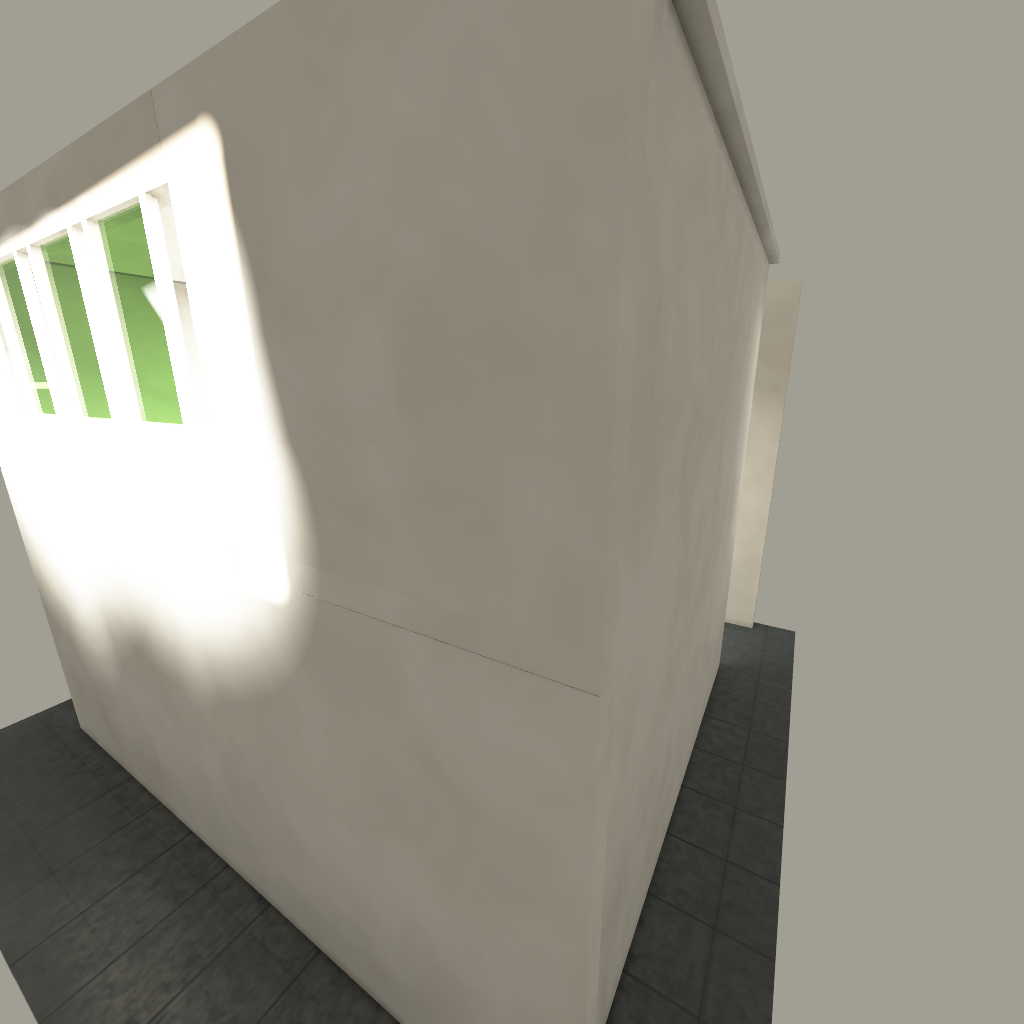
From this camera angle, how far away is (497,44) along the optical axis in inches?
25.05

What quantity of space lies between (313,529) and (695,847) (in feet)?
6.967

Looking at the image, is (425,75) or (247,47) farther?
(247,47)

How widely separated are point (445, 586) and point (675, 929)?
178.3cm

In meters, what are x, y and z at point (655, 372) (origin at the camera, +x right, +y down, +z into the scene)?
(0.305, -0.297, 1.002)

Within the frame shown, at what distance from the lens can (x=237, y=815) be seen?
5.943 ft

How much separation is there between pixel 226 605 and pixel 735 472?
2446 millimetres

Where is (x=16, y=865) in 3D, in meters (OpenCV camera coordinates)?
(-2.110, 1.505, 2.007)

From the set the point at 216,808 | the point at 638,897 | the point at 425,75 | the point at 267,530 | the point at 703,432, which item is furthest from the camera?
the point at 216,808

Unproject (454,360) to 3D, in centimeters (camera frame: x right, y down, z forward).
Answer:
(-9.7, -25.5, 79.4)

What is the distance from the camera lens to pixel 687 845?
206.3cm

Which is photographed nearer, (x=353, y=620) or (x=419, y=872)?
(x=353, y=620)

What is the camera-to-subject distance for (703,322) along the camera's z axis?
1.350 metres

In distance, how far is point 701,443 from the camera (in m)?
1.580

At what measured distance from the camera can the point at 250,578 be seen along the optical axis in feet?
4.353

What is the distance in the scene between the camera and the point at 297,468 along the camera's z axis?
42.99 inches

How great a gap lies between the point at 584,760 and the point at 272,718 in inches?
42.62

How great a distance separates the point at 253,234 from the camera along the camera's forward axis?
3.217ft

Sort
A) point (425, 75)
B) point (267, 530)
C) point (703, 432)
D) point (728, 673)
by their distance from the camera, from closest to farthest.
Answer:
point (425, 75) → point (267, 530) → point (703, 432) → point (728, 673)

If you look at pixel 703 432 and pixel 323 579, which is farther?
pixel 703 432

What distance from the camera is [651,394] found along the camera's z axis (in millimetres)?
998

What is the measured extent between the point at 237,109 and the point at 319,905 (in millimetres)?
2244

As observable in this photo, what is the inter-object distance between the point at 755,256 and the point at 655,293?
1.601 metres
